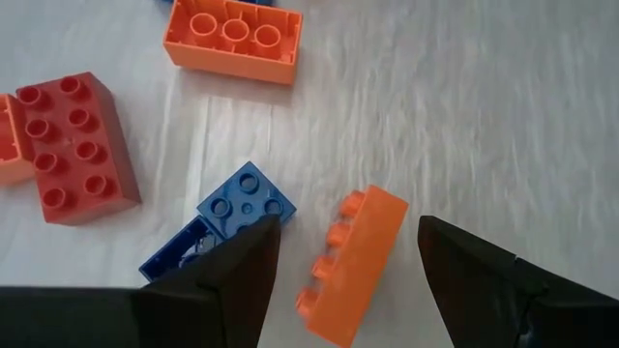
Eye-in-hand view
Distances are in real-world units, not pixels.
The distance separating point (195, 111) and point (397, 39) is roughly 13.0cm.
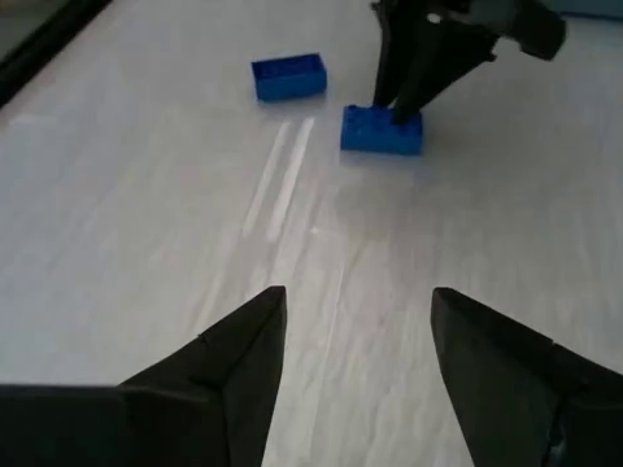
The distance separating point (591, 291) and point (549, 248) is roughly 3.7cm.
